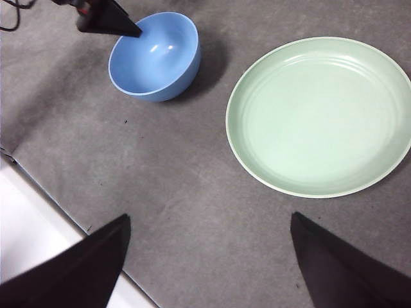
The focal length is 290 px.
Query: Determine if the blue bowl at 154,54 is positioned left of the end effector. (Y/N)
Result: Y
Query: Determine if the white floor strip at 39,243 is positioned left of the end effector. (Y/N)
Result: Y
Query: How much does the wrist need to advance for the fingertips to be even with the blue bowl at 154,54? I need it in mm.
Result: 370 millimetres
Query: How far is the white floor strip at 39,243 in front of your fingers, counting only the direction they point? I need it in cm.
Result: 21.9 centimetres
